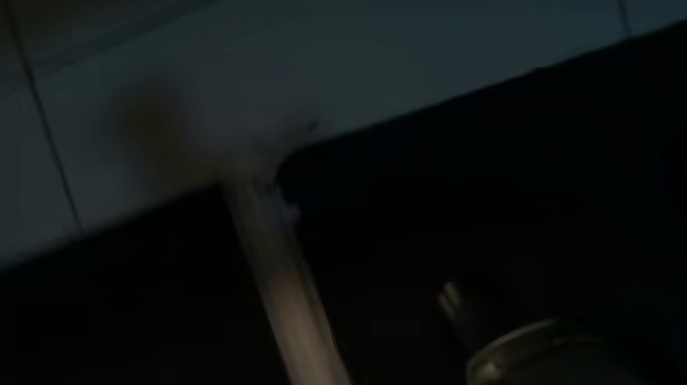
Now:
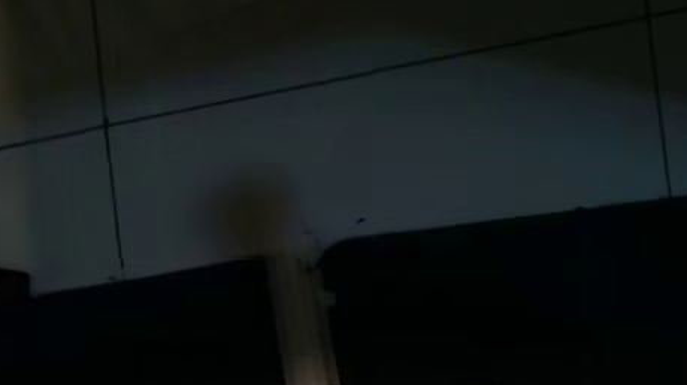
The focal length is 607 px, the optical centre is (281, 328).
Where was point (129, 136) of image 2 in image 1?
[55, 83]
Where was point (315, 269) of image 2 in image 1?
[275, 186]
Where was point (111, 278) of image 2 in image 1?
[69, 236]
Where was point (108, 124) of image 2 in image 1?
[33, 76]
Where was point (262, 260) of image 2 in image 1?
[218, 187]
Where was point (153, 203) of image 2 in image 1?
[95, 150]
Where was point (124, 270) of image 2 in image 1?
[81, 226]
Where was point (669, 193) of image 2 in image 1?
[628, 33]
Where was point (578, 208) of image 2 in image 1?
[534, 68]
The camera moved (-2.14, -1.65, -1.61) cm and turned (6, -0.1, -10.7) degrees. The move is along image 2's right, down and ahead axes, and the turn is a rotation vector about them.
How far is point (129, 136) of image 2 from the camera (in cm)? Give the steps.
Same point in image 1: (55, 83)
Lens distortion: small
Without the rotation = (55, 83) rotated by (-6, 0.1, 10.7) degrees = (107, 118)
Disparity in x = 107 − 129 = -22 px
Pixels from centre = 107 − 281 = -174 px
Depth = (focal length × move right − pixels from centre × move ahead) ÷ disparity = (607 × (-2.14) − (-174) × (-1.61)) ÷ (-22) = (-1298.98 − 280.14) ÷ (-22) = -1579.12 ÷ (-22) = 71.8 cm
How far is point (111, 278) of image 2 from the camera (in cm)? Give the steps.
Same point in image 1: (69, 236)
Lens distortion: small
Without the rotation = (69, 236) rotated by (-6, 0.1, 10.7) degrees = (88, 263)
Disparity in x = 88 − 111 = -23 px
Pixels from centre = 88 − 281 = -193 px
Depth = (focal length × move right − pixels from centre × move ahead) ÷ disparity = (607 × (-2.14) − (-193) × (-1.61)) ÷ (-23) = (-1298.98 − 310.73) ÷ (-23) = -1609.71 ÷ (-23) = 70.0 cm
